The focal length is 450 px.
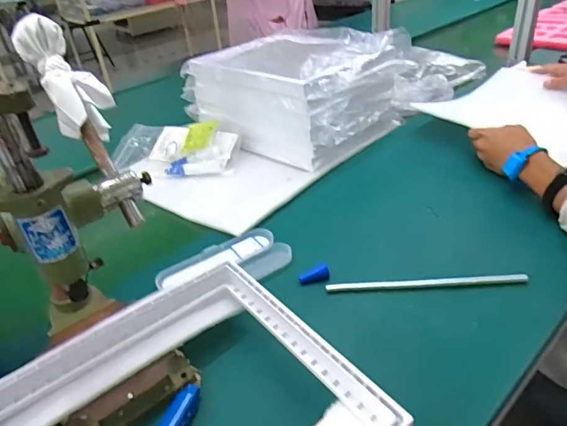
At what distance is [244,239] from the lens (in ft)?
2.147

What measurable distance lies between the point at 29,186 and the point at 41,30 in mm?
169

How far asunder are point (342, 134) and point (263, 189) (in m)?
0.169

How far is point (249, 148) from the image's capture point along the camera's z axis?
872mm

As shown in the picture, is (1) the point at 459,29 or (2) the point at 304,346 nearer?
(2) the point at 304,346

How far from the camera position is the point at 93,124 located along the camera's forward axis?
1.443ft

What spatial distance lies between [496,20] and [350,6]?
0.601 metres

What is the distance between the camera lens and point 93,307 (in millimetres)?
543

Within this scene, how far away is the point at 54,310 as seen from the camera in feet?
1.713

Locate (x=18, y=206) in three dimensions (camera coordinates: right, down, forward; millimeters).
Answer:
(-206, -5, 350)

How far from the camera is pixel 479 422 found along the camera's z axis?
0.407 meters

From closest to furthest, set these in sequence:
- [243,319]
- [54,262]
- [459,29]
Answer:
[54,262], [243,319], [459,29]

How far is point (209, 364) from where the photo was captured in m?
0.487

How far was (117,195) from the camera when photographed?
0.423 meters

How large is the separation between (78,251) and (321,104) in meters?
0.467

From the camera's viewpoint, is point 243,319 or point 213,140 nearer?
point 243,319

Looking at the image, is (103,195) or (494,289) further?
(494,289)

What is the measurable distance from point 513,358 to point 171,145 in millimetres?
704

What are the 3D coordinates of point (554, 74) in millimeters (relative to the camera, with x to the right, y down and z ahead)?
(571, -292, 947)

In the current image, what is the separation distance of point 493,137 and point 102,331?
25.30 inches

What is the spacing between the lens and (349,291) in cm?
57.0

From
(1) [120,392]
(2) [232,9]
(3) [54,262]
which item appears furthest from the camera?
(2) [232,9]

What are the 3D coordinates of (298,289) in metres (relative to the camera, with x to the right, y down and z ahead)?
(0.018, 0.095, 0.561)
